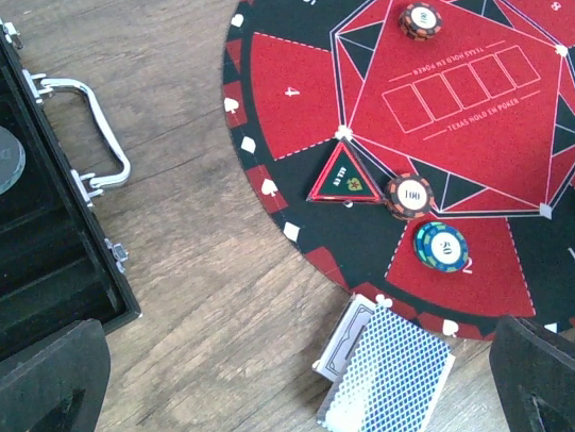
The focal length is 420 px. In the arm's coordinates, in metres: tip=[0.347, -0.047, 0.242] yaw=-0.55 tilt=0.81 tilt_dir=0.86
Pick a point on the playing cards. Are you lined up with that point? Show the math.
Playing cards: at (384, 374)
Going straight down, the gripper lands at: (249, 348)
Error right in the image ≈ 0.090 m
Error up in the image ≈ -0.018 m
Image right, in the arm's axes = (cos(yaw), sin(yaw)) = (cos(-0.55), sin(-0.55)) = (0.853, -0.523)
Image up, in the arm's axes = (-sin(yaw), cos(yaw)) = (0.523, 0.853)
Move = error right · image right + error up · image up = 0.090 · (0.853, -0.523) + (-0.018) · (0.523, 0.853) = (0.067, -0.062) m
Target = tip + move = (0.347, -0.047) + (0.067, -0.062) = (0.414, -0.109) m
Length of the move = √(0.067² + (-0.062)²) = 0.091 m
Lined up (within 0.02 m)? 0.091 ≥ 0.02, so no
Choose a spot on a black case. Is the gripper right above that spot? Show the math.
Black case: at (17, 253)
Going straight down, the gripper lands at: (249, 348)
Error right in the image ≈ -0.169 m
Error up in the image ≈ 0.064 m
Image right, in the arm's axes = (cos(yaw), sin(yaw)) = (cos(-0.55), sin(-0.55)) = (0.853, -0.523)
Image up, in the arm's axes = (-sin(yaw), cos(yaw)) = (0.523, 0.853)
Move = error right · image right + error up · image up = -0.169 · (0.853, -0.523) + 0.064 · (0.523, 0.853) = (-0.111, 0.143) m
Target = tip + move = (0.347, -0.047) + (-0.111, 0.143) = (0.236, 0.096) m
Length of the move = √((-0.111)² + 0.143²) = 0.181 m
Lined up (within 0.02 m)? 0.181 ≥ 0.02, so no
